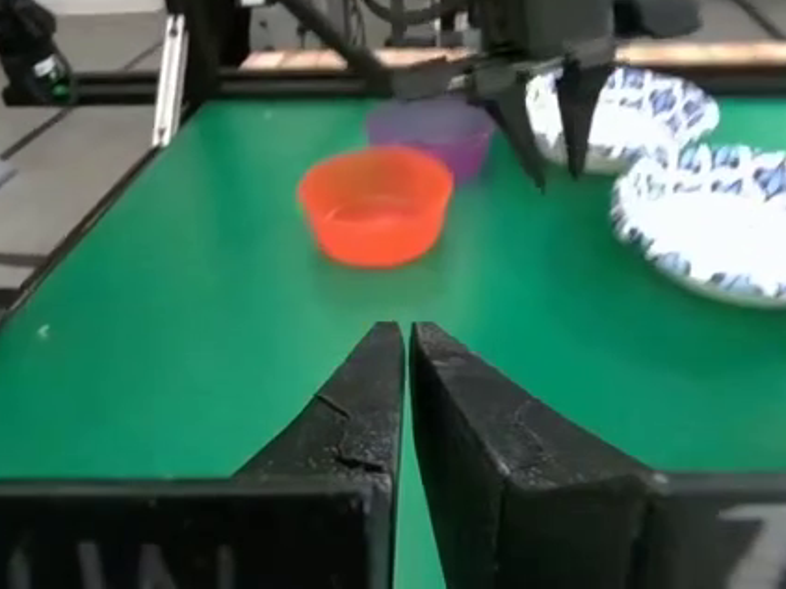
To place the bowl seen at [376, 192] at the wooden board seen at [773, 52], would a person move it down or up in the picture? up
Pretend the robot grabs the bowl seen at [376, 192] and brings it to the wooden board seen at [773, 52]. Does the gripper carry it left or right in the frame? right
Considering only width, is the bowl seen at [376, 192] too wide to pass between fingers opened to 9.5 cm? True or false? true
